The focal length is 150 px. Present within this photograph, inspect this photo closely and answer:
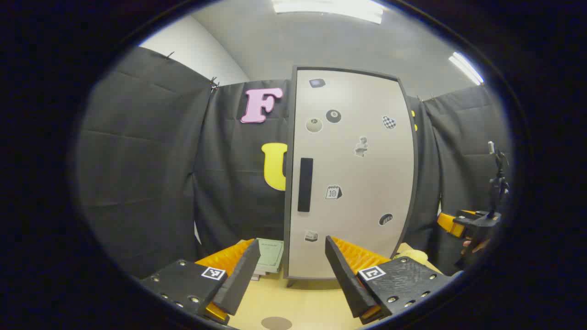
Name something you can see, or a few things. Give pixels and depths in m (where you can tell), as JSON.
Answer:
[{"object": "tall grey cabinet", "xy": [351, 174], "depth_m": 0.358}, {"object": "dark vertical handle", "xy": [305, 184], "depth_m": 0.367}, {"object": "round brown coaster", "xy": [276, 323]}]

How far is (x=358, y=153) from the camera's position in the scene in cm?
35.6

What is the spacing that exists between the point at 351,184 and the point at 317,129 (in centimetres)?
18.5

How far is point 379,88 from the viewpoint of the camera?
1.147 feet

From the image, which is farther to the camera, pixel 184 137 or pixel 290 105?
pixel 184 137

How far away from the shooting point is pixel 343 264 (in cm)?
8.4

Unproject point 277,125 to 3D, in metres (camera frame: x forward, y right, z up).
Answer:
(0.926, -0.098, 0.306)

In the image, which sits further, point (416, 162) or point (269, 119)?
point (269, 119)

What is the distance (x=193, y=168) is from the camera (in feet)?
2.858

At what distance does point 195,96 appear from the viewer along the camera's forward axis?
32.68 inches

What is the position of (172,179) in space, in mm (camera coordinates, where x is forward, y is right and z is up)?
(691, -757, -94)

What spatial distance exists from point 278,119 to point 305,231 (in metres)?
0.812

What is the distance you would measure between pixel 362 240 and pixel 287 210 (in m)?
0.253

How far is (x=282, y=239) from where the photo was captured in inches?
33.48

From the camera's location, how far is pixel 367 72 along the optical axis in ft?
1.165

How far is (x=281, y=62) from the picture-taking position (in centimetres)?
200.3

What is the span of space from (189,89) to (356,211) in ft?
4.382

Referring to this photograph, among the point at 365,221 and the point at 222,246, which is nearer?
the point at 365,221
